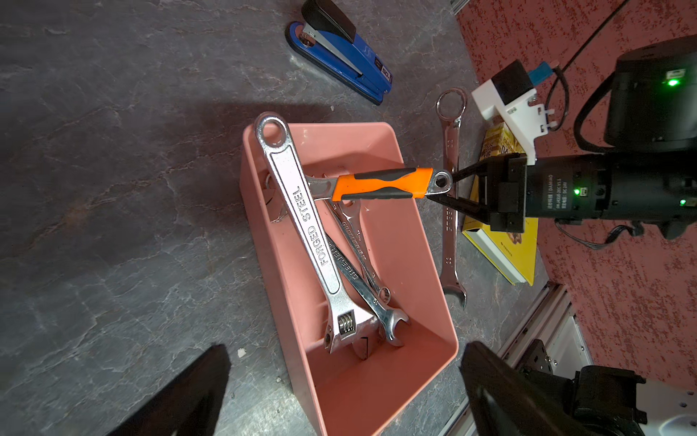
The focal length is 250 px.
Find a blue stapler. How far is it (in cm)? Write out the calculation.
Position in the image: (325, 38)
Endpoints: (305, 20), (392, 80)
Size in pixels = sqrt((392 - 305)^2 + (80 - 20)^2) = 106 px
Actual size ≈ 13.4 cm
Depth = focal length * actual size / size in pixels = 250 * 13.4 / 106 = 31.6 cm
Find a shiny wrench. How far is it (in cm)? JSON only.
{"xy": [349, 318], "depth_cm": 25.2}
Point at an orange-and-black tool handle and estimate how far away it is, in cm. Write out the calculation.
Position in the image: (405, 182)
Endpoints: (335, 185), (430, 182)
Size in pixels = sqrt((430 - 335)^2 + (185 - 182)^2) = 95 px
Actual size ≈ 9.4 cm
Depth = focal length * actual size / size in pixels = 250 * 9.4 / 95 = 24.7 cm
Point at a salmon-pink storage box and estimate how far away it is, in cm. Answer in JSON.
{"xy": [352, 394], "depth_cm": 22.4}
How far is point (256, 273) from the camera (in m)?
0.24
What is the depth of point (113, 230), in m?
0.19
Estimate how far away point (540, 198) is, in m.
0.23
